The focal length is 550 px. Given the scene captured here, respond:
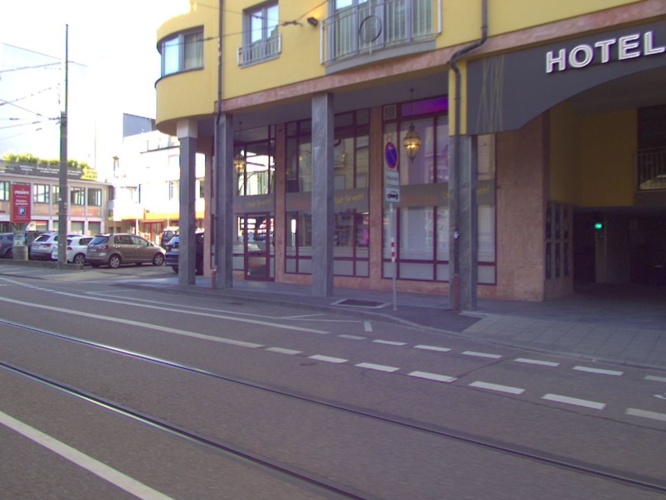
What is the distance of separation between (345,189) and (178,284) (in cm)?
586

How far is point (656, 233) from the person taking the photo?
28234 millimetres

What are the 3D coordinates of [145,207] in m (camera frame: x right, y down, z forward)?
(-17.82, -3.87, 50.05)

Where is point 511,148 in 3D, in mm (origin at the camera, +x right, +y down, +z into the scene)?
(4192, -2379, 13715)

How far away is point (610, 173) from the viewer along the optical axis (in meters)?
16.4

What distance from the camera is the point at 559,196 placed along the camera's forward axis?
1453 cm

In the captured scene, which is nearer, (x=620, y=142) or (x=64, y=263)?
(x=620, y=142)

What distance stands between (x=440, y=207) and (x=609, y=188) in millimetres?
5132

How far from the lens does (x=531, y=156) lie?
1346 cm

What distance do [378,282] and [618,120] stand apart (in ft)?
26.0

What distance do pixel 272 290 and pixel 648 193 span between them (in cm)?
1028

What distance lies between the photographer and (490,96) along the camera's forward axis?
36.3 feet

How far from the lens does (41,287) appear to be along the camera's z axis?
55.1 ft

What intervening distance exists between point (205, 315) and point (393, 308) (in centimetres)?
395

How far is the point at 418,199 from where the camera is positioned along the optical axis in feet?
49.4

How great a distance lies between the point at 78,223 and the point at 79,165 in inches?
355

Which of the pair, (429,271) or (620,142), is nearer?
(429,271)

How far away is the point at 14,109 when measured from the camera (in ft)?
157

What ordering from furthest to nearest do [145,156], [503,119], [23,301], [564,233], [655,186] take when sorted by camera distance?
[145,156], [655,186], [564,233], [23,301], [503,119]

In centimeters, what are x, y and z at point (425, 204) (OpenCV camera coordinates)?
(239, -118, 1498)

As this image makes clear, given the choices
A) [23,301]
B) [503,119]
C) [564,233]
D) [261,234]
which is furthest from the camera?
[261,234]

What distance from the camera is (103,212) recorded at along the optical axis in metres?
49.8

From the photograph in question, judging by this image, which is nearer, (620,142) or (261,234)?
(620,142)
